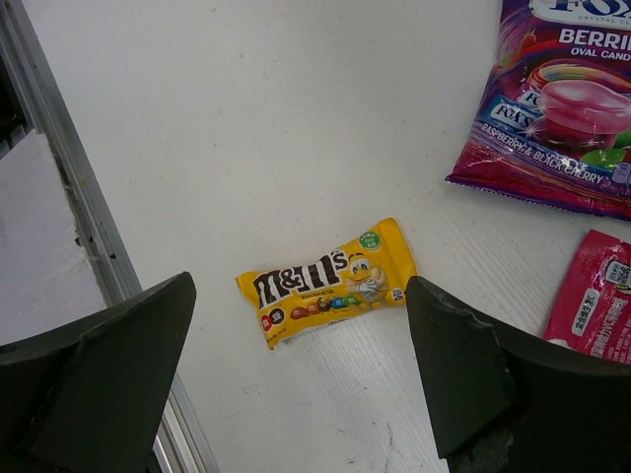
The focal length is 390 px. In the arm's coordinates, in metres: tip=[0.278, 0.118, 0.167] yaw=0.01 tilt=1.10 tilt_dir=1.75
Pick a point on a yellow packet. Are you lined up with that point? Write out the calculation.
Yellow packet: at (365, 275)
Where the gripper would land if lowered straight down: (365, 299)
Gap right in the picture ~ 0.001 m
Gap up in the picture ~ 0.016 m
Picture right, in the arm's axes = (cos(yaw), sin(yaw)) = (cos(0.01), sin(0.01)) = (1.000, 0.010)
Picture up, in the arm's axes = (-sin(yaw), cos(yaw)) = (-0.010, 1.000)
Move = gap right * picture right + gap up * picture up = 0.001 * (1.000, 0.010) + 0.016 * (-0.010, 1.000) = (0.001, 0.016) m
Target = tip + move = (0.278, 0.118) + (0.001, 0.016) = (0.279, 0.134) m
Distance to move = sqrt(0.001**2 + 0.016**2) = 0.016 m
Lined up (within 0.02 m)? 0.016 < 0.02, so yes
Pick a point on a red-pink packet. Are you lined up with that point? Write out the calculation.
Red-pink packet: at (590, 319)
Where the gripper would land if lowered straight down: (365, 299)
Gap right in the picture ~ 0.141 m
Gap up in the picture ~ -0.013 m
Picture right, in the arm's axes = (cos(yaw), sin(yaw)) = (cos(0.01), sin(0.01)) = (1.000, 0.010)
Picture up, in the arm's axes = (-sin(yaw), cos(yaw)) = (-0.010, 1.000)
Move = gap right * picture right + gap up * picture up = 0.141 * (1.000, 0.010) + (-0.013) * (-0.010, 1.000) = (0.141, -0.012) m
Target = tip + move = (0.278, 0.118) + (0.141, -0.012) = (0.419, 0.106) m
Distance to move = sqrt(0.141**2 + (-0.012)**2) = 0.142 m
Lined up (within 0.02 m)? 0.142 >= 0.02, so no
